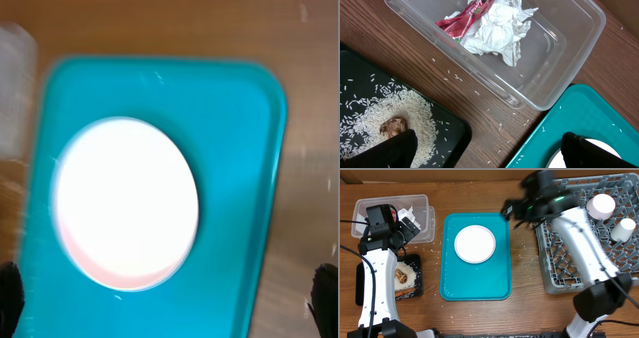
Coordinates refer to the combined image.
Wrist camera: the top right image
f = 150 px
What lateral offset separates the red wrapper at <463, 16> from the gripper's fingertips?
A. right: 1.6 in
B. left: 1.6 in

B

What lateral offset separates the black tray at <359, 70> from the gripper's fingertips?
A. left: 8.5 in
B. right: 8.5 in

A

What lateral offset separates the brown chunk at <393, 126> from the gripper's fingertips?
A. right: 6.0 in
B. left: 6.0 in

B

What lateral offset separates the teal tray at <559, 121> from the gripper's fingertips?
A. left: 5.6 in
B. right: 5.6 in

B

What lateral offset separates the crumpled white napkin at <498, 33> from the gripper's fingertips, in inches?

right: 0.6 in

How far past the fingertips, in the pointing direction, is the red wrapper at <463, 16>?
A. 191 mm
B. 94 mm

A

